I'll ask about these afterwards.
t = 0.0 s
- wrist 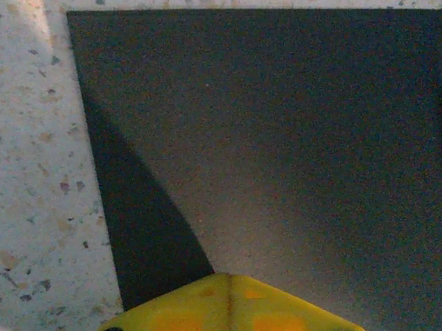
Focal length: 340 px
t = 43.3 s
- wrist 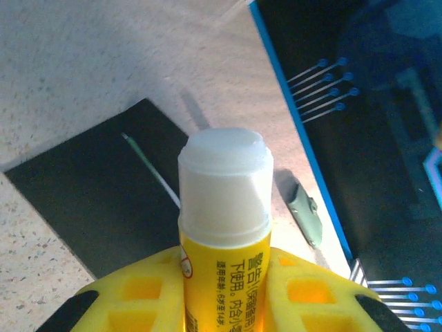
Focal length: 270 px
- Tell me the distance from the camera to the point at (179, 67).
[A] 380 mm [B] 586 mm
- A
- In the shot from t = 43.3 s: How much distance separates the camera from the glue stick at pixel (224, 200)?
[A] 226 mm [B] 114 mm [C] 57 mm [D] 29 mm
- C
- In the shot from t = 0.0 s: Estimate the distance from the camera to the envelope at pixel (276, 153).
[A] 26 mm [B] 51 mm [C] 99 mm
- C
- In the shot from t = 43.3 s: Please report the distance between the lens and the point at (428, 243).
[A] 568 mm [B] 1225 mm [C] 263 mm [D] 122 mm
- A
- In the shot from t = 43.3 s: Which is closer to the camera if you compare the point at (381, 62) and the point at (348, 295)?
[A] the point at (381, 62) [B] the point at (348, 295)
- B
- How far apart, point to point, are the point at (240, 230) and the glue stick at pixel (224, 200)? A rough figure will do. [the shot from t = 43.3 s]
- 9 mm
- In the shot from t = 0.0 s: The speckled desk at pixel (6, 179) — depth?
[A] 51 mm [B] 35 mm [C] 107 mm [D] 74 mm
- D
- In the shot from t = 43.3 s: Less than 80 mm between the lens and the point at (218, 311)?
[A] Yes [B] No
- A
